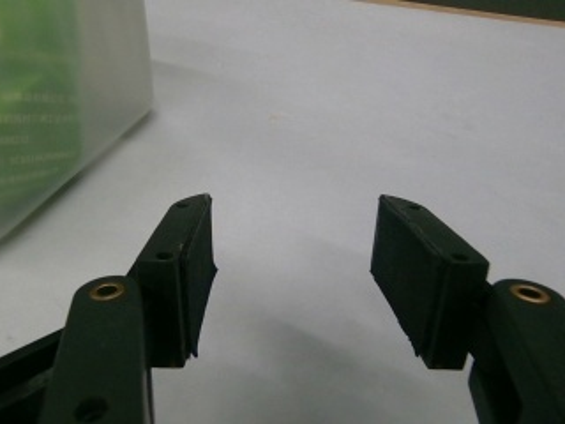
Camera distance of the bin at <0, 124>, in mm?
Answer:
122
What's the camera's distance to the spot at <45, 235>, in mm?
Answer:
148
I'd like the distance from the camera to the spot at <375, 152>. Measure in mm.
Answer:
194
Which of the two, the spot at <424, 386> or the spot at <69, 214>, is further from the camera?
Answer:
spot at <69, 214>
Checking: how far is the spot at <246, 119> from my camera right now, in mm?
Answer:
210
